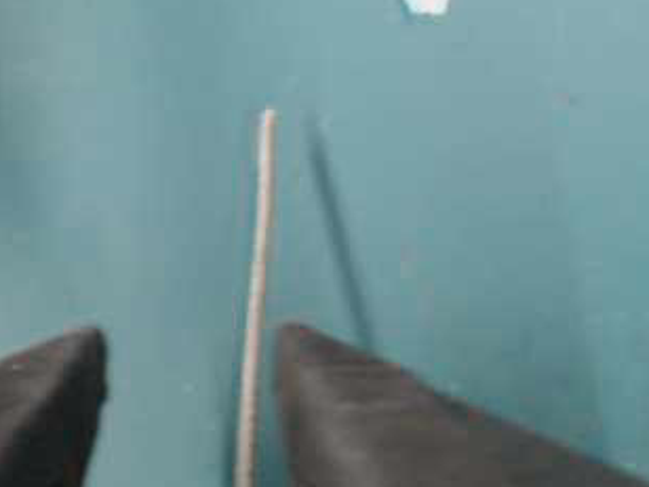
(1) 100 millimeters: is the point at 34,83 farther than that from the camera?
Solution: Yes
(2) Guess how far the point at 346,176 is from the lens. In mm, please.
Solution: 204 millimeters
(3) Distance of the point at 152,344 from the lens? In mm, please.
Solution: 196 millimeters
